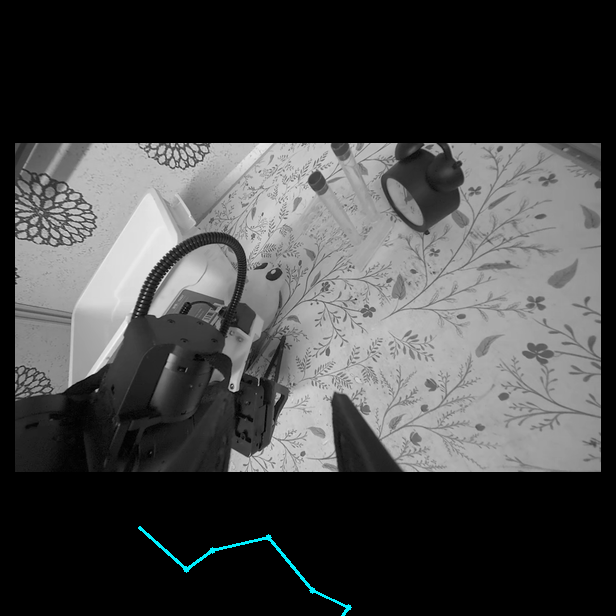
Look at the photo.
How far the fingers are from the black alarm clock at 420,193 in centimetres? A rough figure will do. 25 cm
